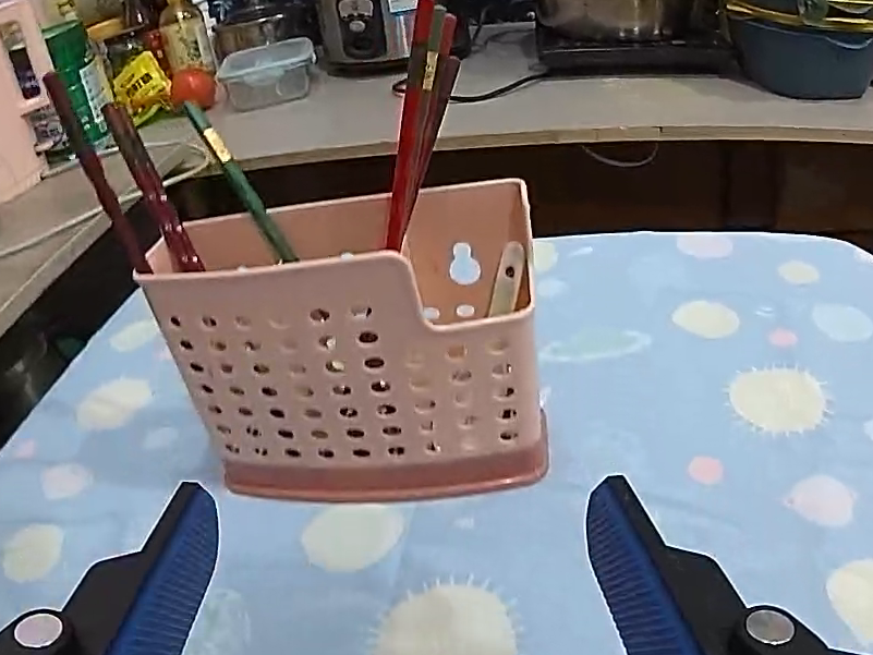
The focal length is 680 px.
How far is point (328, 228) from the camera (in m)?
0.341
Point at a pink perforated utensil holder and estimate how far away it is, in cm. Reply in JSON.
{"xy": [352, 372], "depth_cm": 31.2}
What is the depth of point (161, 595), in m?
0.089
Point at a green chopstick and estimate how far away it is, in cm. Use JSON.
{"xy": [237, 180], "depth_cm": 33.2}
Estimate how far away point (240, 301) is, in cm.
29.6
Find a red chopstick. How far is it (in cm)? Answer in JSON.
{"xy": [56, 86], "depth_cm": 25.0}
